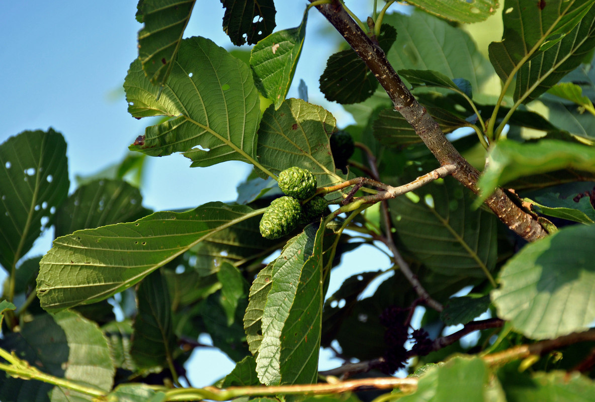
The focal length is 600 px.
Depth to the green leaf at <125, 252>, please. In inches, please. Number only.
8.1
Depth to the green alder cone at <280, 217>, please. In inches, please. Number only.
7.4
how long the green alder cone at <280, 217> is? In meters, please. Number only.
0.016
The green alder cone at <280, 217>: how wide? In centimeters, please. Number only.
1.0
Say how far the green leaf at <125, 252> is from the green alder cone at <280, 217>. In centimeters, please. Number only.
5.7
